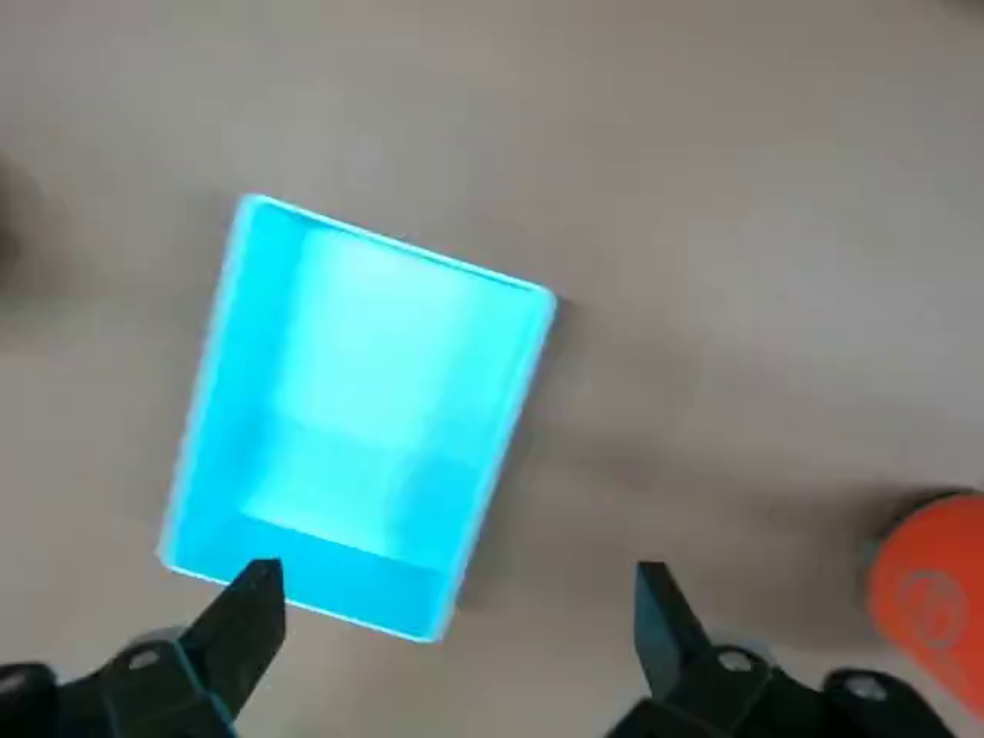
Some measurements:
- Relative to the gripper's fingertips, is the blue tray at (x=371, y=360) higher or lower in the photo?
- In the photo, the blue tray at (x=371, y=360) appears higher than the gripper's fingertips.
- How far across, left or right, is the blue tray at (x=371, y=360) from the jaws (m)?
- 0.115 m left, approximately.
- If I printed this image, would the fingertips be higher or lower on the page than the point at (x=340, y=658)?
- In the image, the fingertips appear higher than the point at (x=340, y=658).
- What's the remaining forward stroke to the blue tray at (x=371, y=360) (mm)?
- Approx. 412 mm.
